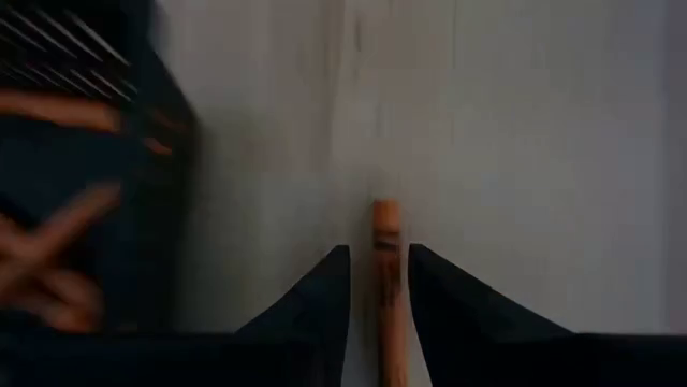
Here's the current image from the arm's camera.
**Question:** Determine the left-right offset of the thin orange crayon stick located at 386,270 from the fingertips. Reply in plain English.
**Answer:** Estimate: 2 millimeters right.

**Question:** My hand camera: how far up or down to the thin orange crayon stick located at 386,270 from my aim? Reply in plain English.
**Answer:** Moving 5 millimeters down aligns it.

